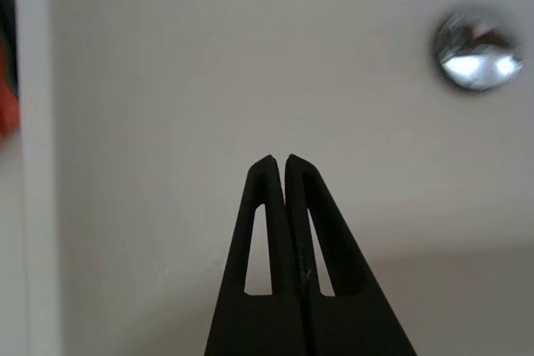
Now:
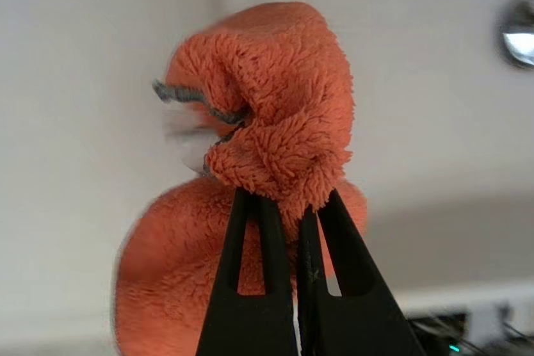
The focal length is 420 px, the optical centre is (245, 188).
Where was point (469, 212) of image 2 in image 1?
[409, 268]
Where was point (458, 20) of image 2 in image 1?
[381, 38]
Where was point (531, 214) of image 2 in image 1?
[493, 271]
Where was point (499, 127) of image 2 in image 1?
[442, 161]
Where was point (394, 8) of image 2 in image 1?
[301, 24]
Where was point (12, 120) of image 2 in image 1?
out of view
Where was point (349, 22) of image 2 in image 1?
[245, 37]
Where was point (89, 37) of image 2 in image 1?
out of view
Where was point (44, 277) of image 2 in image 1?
out of view
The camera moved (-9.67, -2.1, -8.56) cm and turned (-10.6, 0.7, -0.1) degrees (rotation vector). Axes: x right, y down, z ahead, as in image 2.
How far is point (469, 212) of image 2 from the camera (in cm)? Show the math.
Same point in image 1: (409, 268)
Lens distortion: small
Without the rotation = (409, 268) rotated by (10.6, -0.7, 0.1) degrees = (400, 189)
Shift in x = 400 − 469 = -69 px
Pixels from centre = 400 − 245 = 155 px
Depth = (focal length × move right − pixels from centre × move ahead) ÷ shift = (420 × (-9.67) − 155 × (-8.56)) ÷ (-69) = (-4061.4 − (-1326.8)) ÷ (-69) = -2734.6 ÷ (-69) = 39.6 cm
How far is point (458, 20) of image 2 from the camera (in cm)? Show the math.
Same point in image 1: (381, 38)
Lens distortion: small
Without the rotation = (381, 38) rotated by (10.6, -0.7, 0.1) degrees = (388, -56)
Shift in y = -56 − 20 = -76 px
Pixels from centre = -56 − 188 = -244 px
Depth = (focal length × move down − pixels from centre × move ahead) ÷ shift = (420 × (-2.1) − (-244) × (-8.56)) ÷ (-76) = (-882 − 2088.64) ÷ (-76) = -2970.64 ÷ (-76) = 39.1 cm
